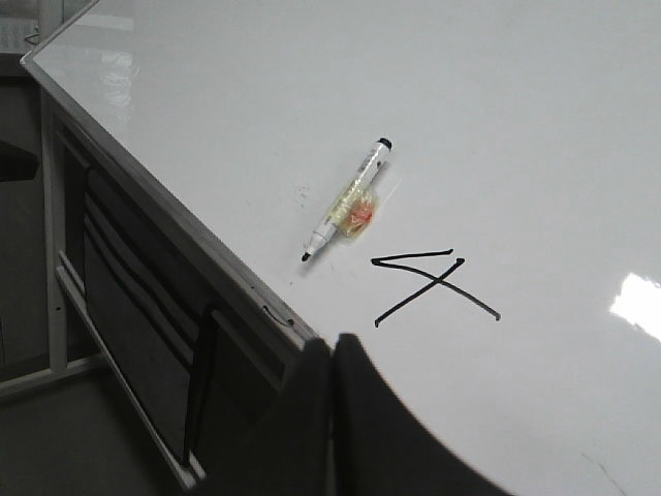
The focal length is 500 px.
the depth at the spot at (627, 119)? about 39.1 cm
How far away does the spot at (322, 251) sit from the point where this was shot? about 43.3 cm
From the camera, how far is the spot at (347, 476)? about 7.6 cm
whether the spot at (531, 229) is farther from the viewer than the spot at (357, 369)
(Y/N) Y
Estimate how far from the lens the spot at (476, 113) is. about 44.6 cm
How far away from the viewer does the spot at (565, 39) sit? about 44.9 cm
